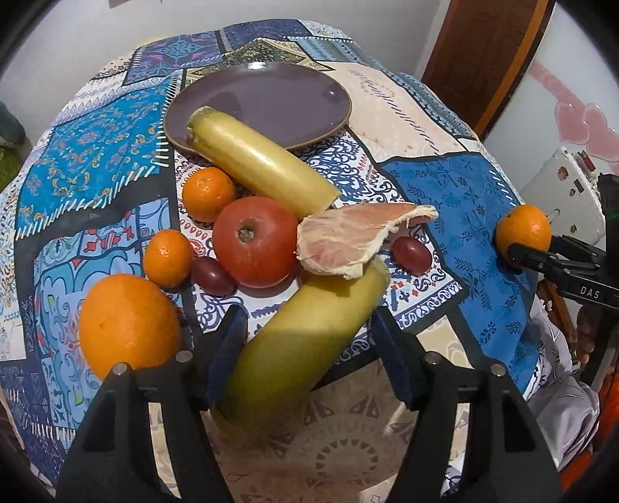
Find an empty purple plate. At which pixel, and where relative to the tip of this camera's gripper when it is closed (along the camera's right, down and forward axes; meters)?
(271, 101), offset (-0.043, -0.195, 0.090)

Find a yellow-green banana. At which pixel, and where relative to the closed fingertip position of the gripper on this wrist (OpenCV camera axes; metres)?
(306, 337), offset (-0.002, 0.002, -0.035)

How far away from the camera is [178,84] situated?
0.245 metres

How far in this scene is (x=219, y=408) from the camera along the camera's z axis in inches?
3.20

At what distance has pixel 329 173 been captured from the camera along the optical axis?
0.595 feet

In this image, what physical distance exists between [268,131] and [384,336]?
7.48 inches

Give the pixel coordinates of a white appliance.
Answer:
(561, 194)

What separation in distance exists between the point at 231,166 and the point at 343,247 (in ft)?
0.291

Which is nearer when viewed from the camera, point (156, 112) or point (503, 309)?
point (503, 309)

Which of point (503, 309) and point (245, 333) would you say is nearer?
point (245, 333)

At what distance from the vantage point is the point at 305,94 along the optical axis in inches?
8.92

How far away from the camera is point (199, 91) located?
0.211 m

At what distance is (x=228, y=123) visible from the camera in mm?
131

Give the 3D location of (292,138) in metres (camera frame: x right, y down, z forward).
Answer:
(-0.016, -0.094, 0.186)

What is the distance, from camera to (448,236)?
0.170 metres

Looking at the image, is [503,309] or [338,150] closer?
[503,309]

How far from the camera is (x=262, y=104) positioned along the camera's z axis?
0.710 ft

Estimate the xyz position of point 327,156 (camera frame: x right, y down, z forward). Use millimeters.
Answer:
(14, -78, 190)

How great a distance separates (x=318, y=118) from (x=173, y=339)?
0.218 meters

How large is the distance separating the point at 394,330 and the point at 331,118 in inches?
7.71

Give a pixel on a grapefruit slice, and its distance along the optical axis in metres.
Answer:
(348, 240), 0.096 metres

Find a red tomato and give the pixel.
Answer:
(253, 240)
